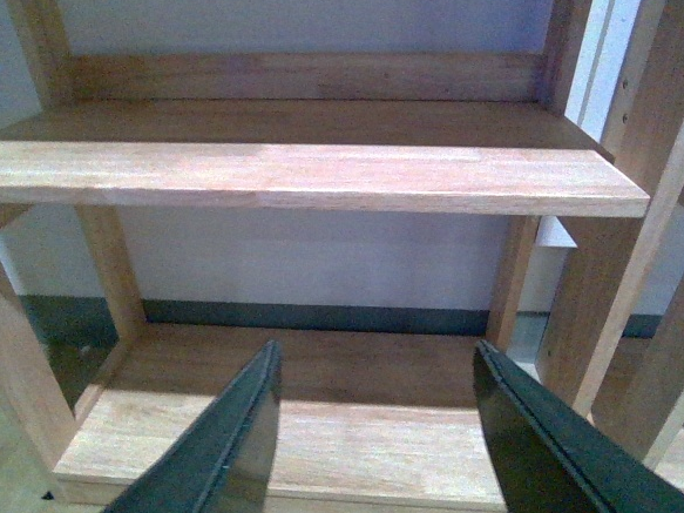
Is it the case that the point at (419, 173) is closer to the camera than the point at (501, 243)? -> Yes.
Seen from the camera, which is farther off, the point at (567, 133) or the bottom wooden shelf board at pixel (313, 425)? -> bottom wooden shelf board at pixel (313, 425)
what's the real distance the point at (31, 506) to the point at (419, 173)
Use millimeters. -> 714
Give the 3D distance separating the bottom wooden shelf board at pixel (313, 425) and the point at (334, 60). Use millimeters. -> 506
I'd like the distance from the camera to the point at (15, 137). Use millimeters. -> 492
Quick one: the point at (334, 60) or the point at (526, 427), which is farther out from the camera? -> point at (334, 60)
Estimate the distance from the camera to the point at (31, 506). Use millimeters. -> 659
